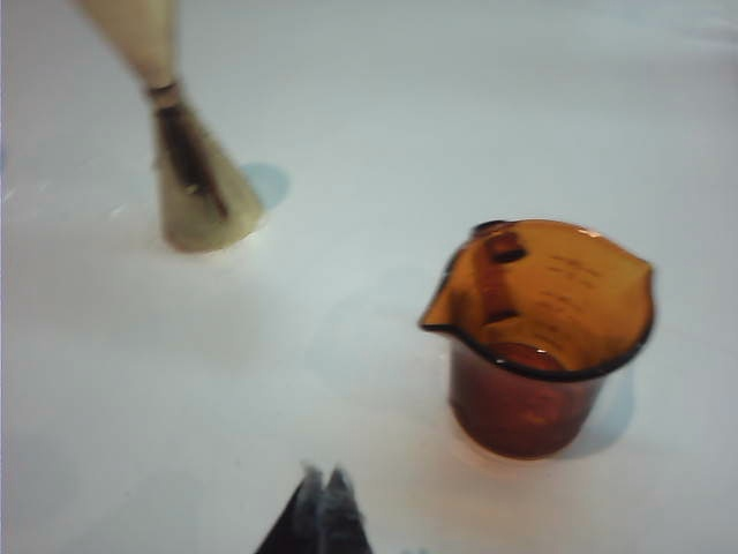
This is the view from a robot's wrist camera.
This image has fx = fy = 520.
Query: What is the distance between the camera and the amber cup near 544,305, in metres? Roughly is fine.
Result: 0.19 m
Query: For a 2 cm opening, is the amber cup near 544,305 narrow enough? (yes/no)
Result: No
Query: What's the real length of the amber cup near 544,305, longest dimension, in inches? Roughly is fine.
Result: 3 in
